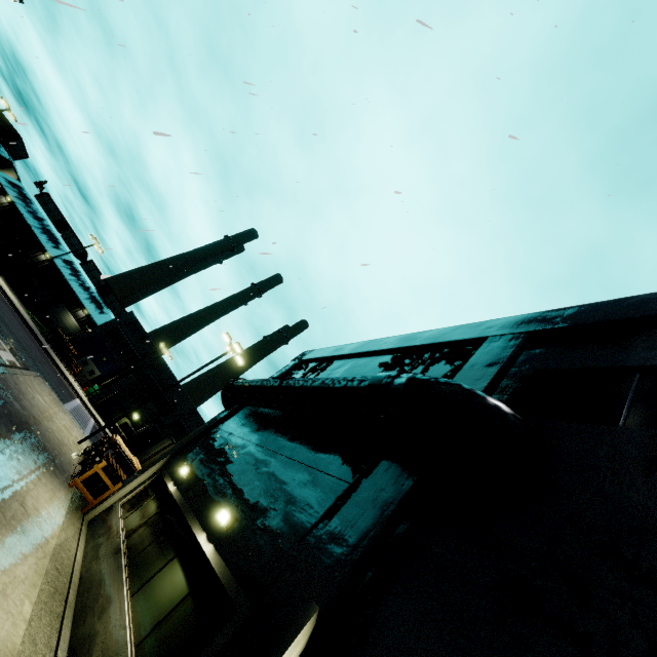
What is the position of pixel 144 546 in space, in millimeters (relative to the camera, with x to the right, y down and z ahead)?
(-4531, 5364, 8078)

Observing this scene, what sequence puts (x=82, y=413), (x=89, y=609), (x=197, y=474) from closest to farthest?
(x=89, y=609) → (x=197, y=474) → (x=82, y=413)

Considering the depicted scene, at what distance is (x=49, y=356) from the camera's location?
3259cm

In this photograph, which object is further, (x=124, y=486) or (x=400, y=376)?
(x=124, y=486)

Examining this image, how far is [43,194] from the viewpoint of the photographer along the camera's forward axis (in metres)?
52.5

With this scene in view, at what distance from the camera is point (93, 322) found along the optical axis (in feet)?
168

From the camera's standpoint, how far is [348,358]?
1341cm

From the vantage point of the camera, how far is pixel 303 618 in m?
3.93

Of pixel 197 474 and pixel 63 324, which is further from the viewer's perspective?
pixel 63 324

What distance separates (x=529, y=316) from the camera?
8148mm

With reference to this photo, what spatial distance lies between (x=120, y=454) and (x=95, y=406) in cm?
717

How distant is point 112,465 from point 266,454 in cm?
950

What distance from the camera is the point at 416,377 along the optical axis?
5.86 meters

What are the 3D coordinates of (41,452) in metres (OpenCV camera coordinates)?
(-9.71, 4.19, 11.12)

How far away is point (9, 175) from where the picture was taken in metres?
46.2

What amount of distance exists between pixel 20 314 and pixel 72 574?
34481mm

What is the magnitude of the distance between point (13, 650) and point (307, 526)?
4.32m

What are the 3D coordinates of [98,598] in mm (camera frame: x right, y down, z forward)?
(-4768, 5597, 6797)

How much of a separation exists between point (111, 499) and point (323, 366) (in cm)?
907

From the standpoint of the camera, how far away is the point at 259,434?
1070 centimetres

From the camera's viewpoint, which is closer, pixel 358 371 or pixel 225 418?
pixel 358 371

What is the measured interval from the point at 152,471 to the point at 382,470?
10668mm

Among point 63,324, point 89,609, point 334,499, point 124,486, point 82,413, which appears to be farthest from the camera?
point 63,324
